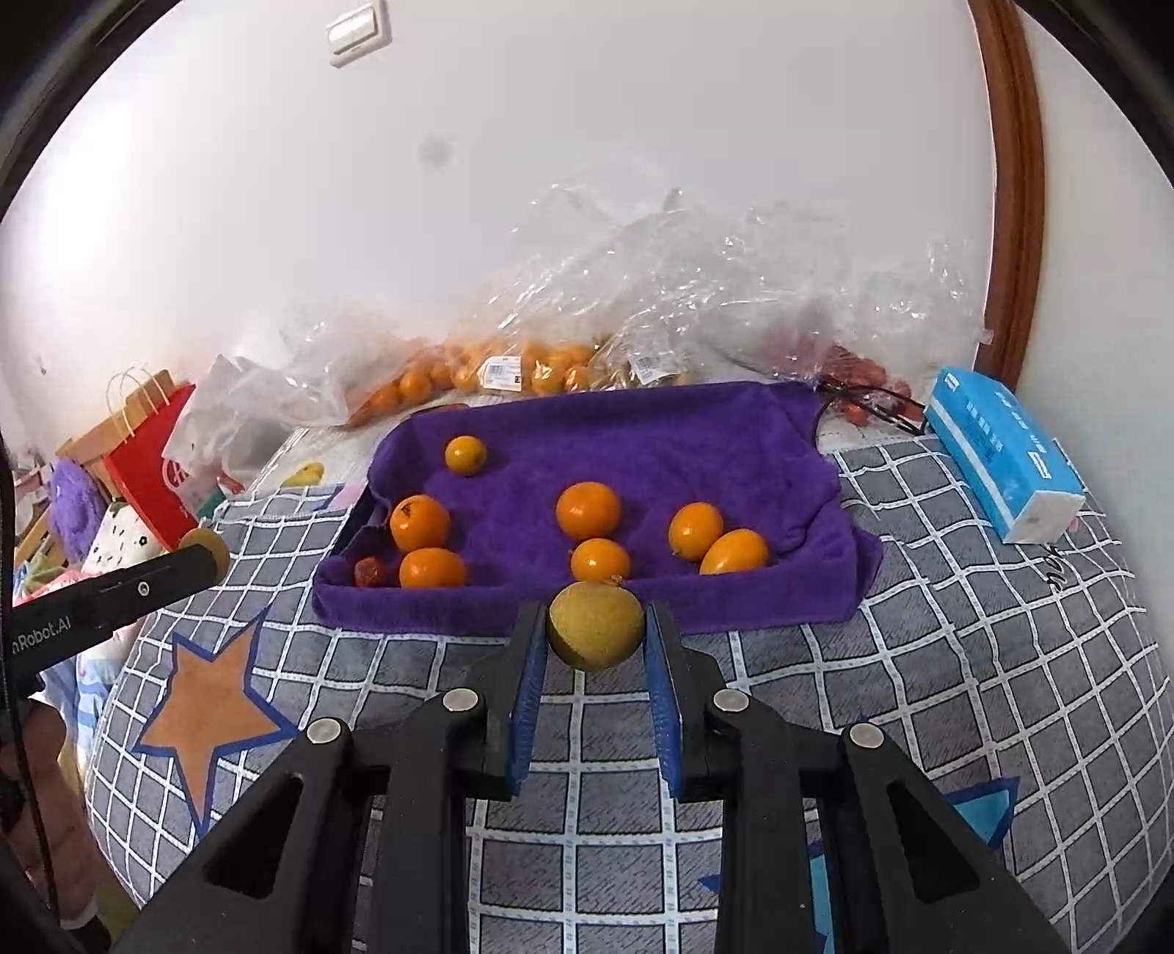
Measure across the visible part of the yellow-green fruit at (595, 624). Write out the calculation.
Real size ≈ 2.3 cm
Edge pixels: (595, 583), (595, 671)
Size in pixels = 671 - 583 = 88 px
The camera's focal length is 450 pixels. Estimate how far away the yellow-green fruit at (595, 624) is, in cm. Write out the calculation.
Distance from the camera = focal length * real size / size in pixels = 450 * 2.3 / 88 = 11.8 cm
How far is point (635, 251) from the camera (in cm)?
41.5
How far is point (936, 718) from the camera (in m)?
0.162
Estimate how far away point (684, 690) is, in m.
0.079
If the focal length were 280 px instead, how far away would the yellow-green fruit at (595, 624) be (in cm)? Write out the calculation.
Distance from the camera = focal length * real size / size in pixels = 280 * 2.3 / 88 = 7.3 cm
